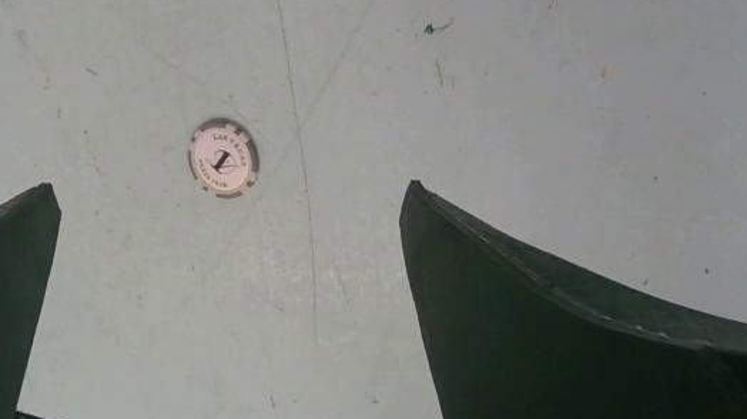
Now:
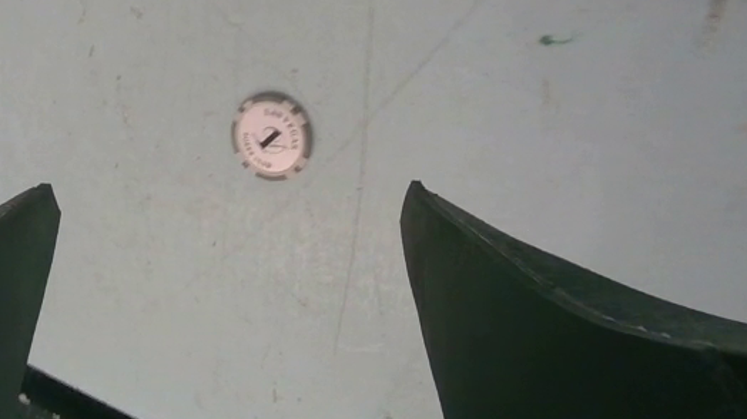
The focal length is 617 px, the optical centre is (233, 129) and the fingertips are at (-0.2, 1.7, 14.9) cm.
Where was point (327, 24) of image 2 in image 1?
[249, 51]
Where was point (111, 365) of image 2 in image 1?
[124, 404]
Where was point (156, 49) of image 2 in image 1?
[112, 100]
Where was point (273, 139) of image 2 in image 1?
[224, 160]
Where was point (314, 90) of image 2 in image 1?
[250, 110]
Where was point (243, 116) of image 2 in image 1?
[195, 145]
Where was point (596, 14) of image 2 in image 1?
out of view
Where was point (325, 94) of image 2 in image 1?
[260, 112]
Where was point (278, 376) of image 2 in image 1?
[272, 383]
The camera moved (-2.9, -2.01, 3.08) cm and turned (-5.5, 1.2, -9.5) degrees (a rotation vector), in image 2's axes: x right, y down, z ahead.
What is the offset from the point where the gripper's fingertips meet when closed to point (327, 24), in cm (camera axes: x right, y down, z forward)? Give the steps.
Same point in image 1: (249, 51)
Lens distortion: small
Without the rotation = (249, 51) rotated by (5.5, -1.2, 9.5) degrees = (254, -7)
Shift in x = 254 - 327 = -73 px
Pixels from centre = 254 - 233 = 21 px
Depth = (focal length × move right - pixels from centre × move ahead) / shift = (617 × (-2.9) - 21 × 3.08) / (-73) = (-1789.3 - 64.68) / (-73) = -1853.98 / (-73) = 25.4 cm
Right of the camera = (x - centre x) × depth / focal length = (327 - 233) × 25.4 / 617 = 3.9 cm
Down from the camera = (y - centre y) × depth / focal length = (24 - 129) × 25.4 / 617 = -4.3 cm
From the fingertips = (right, down, depth) - fingertips = (3.9, -4.3, 25.4) - (-0.2, 1.7, 14.9) = (4.1, -6.0, 10.5) cm
If I closed now, would that point be between the fingertips? no
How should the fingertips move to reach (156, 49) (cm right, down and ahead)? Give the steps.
Same point in image 1: (112, 100)
Lens distortion: small
Without the rotation = (112, 100) rotated by (5.5, -1.2, 9.5) degrees = (109, 19)
Shift in x = 109 - 156 = -47 px
Pixels from centre = 109 - 233 = -124 px
Depth = (focal length × move right - pixels from centre × move ahead) / shift = (617 × (-2.9) - (-124) × 3.08) / (-47) = (-1789.3 - (-381.92)) / (-47) = -1407.38 / (-47) = 29.9 cm
Right of the camera = (x - centre x) × depth / focal length = (156 - 233) × 29.9 / 617 = -3.7 cm
Down from the camera = (y - centre y) × depth / focal length = (49 - 129) × 29.9 / 617 = -3.9 cm
From the fingertips = (right, down, depth) - fingertips = (-3.7, -3.9, 29.9) - (-0.2, 1.7, 14.9) = (-3.5, -5.6, 15.0) cm
If I closed now, would that point be between the fingertips? no
